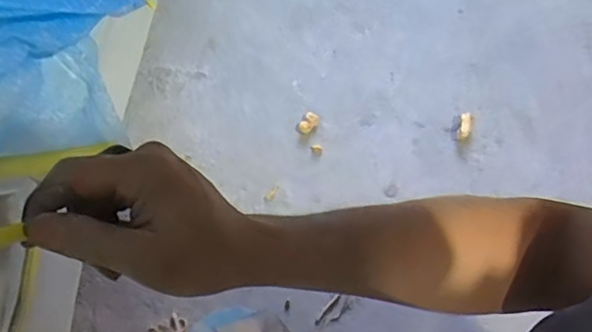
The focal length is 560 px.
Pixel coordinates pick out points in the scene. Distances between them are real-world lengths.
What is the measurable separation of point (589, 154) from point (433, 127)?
8.92 inches

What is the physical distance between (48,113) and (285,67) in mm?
497

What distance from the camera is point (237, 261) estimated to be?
0.316 m

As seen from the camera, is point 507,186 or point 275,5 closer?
point 507,186

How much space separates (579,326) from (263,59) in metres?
0.659

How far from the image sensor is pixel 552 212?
0.392 metres

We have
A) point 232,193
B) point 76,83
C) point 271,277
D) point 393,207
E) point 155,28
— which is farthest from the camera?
point 155,28

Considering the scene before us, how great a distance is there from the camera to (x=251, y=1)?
3.047 feet

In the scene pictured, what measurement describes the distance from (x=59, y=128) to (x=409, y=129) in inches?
20.83

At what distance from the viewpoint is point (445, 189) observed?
76.7cm

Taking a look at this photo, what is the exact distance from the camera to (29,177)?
35.8 cm

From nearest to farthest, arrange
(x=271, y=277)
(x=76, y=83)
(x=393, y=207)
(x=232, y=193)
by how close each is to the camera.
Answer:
1. (x=271, y=277)
2. (x=393, y=207)
3. (x=76, y=83)
4. (x=232, y=193)

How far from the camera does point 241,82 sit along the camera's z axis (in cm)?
85.3

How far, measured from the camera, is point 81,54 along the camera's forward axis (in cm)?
47.0

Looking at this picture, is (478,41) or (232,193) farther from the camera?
(478,41)

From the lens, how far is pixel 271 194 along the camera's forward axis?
75.6 cm

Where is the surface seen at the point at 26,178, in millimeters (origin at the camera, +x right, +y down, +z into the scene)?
(-171, 8, 355)

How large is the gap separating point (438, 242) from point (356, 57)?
0.545 m

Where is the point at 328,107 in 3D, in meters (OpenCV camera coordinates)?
(0.048, -0.087, 0.831)

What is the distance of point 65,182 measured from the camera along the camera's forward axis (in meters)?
0.278

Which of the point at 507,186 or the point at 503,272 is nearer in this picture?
the point at 503,272

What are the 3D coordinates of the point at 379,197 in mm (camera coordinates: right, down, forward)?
(116, 43, 769)

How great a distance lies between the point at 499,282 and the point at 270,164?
443mm
